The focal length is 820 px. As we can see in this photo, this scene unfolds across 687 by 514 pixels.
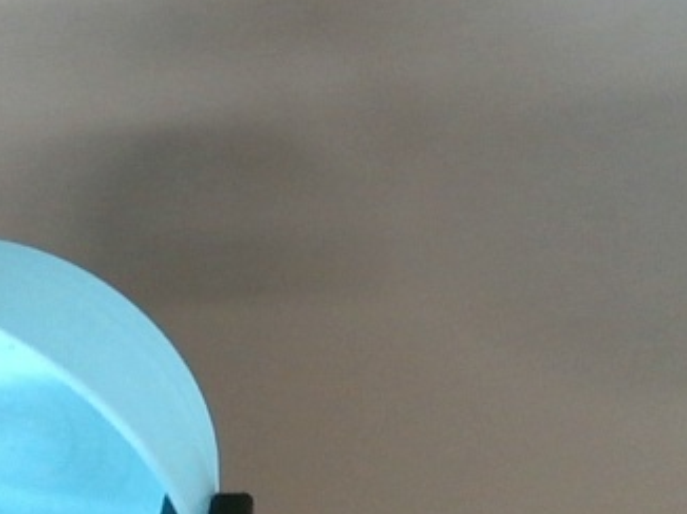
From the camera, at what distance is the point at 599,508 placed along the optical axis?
373mm

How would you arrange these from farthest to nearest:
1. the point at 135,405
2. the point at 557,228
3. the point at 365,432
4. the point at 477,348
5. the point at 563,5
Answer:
the point at 365,432 → the point at 477,348 → the point at 557,228 → the point at 563,5 → the point at 135,405

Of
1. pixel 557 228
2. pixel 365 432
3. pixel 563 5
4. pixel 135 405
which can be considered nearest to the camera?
pixel 135 405

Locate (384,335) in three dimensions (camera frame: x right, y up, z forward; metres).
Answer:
(0.017, -0.034, 0.361)

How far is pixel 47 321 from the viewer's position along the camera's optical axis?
0.13 meters

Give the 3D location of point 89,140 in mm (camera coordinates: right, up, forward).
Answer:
(-113, 52, 352)

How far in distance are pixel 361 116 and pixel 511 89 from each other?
0.192 ft

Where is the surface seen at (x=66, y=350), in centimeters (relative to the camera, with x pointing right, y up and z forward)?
(-4.4, -1.5, 12.7)

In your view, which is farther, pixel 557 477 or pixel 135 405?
pixel 557 477

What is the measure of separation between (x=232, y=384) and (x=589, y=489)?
6.50 inches

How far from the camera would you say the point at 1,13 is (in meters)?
0.34

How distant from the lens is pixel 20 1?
0.34m

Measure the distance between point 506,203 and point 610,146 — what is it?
4.3cm

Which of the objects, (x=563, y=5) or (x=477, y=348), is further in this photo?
(x=477, y=348)

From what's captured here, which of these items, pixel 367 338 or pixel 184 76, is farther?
pixel 367 338

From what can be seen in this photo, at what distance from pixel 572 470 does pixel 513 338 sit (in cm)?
6.8

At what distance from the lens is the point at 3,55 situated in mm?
345

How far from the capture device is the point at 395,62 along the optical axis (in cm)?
32.0

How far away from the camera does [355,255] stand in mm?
350

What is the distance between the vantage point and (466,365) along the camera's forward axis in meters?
0.36

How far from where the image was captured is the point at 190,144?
0.35m

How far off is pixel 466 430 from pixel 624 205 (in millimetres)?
120

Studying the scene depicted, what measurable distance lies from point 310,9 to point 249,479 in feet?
0.74
